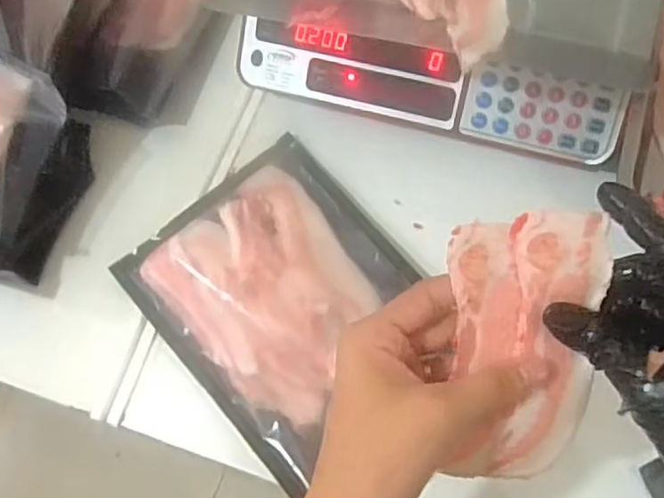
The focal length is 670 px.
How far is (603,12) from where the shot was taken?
51.1 centimetres

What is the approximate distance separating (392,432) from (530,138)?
12.91 inches

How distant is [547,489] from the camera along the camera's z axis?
510 mm

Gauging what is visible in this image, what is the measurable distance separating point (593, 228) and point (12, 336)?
0.507 meters

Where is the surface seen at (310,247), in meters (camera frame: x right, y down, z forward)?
(-0.018, -0.002, 0.583)

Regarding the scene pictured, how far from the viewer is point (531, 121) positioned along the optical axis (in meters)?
0.553

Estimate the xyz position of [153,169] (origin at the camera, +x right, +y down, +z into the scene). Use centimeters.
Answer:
(-16.9, -7.6, 64.5)

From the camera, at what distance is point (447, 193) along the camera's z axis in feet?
1.953

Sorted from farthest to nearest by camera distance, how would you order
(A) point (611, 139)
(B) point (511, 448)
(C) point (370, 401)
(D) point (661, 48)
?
(D) point (661, 48) > (A) point (611, 139) > (B) point (511, 448) > (C) point (370, 401)

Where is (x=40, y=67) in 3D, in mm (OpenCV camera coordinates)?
(-254, -159, 594)

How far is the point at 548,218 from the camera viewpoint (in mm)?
354

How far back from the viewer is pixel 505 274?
35.5 centimetres

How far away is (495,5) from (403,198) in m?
0.183

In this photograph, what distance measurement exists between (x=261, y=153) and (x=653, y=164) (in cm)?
35.9

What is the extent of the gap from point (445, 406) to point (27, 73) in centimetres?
48.6

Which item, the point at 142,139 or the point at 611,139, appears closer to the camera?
the point at 611,139

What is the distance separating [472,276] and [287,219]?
10.68 inches

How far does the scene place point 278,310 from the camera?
557 mm

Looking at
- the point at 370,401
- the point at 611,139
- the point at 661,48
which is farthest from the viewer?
the point at 661,48

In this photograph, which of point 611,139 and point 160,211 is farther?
point 160,211

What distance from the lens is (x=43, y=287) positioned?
2.033 ft

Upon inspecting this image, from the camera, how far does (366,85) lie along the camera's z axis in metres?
0.591

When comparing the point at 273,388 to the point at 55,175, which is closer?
the point at 273,388
